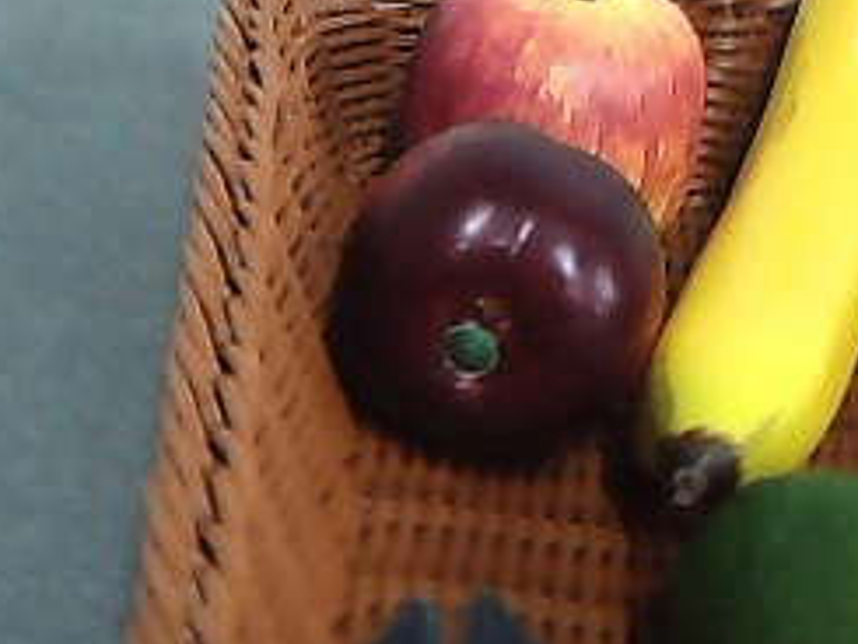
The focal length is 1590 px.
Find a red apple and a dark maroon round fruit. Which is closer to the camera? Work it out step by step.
Red apple: at (558, 64), depth ≈ 34.1 cm
Dark maroon round fruit: at (499, 285), depth ≈ 29.1 cm
Comparison: 29.1 < 34.1
Closer: dark maroon round fruit
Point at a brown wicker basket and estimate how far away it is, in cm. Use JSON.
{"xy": [218, 470], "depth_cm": 22.4}
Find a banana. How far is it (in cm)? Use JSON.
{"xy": [817, 176], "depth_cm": 35.4}
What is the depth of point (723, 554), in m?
0.25
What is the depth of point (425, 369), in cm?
29.8
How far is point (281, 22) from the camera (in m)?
0.36
